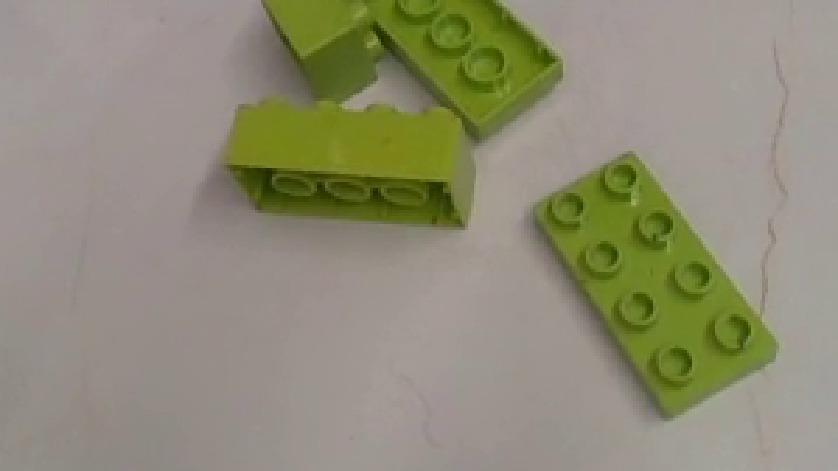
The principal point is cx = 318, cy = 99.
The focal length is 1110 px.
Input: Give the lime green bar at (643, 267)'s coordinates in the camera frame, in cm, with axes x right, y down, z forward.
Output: (8.3, 4.3, 28.1)
